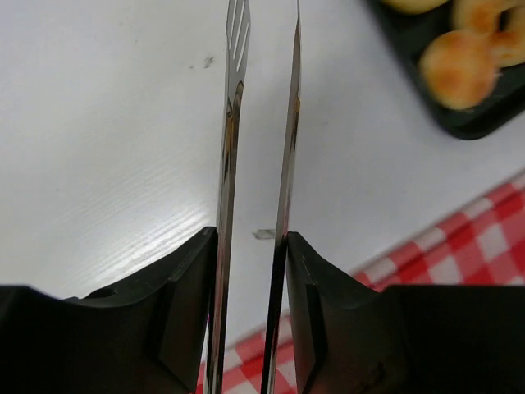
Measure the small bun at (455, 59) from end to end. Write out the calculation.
Real span: about 6.8 cm
Edges: (443, 34), (478, 103)
Apparent span = sqrt((478 - 443)^2 + (103 - 34)^2) = 77 px
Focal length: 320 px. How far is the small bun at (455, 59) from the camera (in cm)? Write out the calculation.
Depth = focal length * real span / apparent span = 320 * 6.8 / 77 = 28.3 cm
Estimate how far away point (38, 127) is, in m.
0.280
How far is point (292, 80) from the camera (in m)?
0.297
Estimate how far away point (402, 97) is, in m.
0.307
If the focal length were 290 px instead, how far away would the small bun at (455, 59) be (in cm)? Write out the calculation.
Depth = focal length * real span / apparent span = 290 * 6.8 / 77 = 25.6 cm
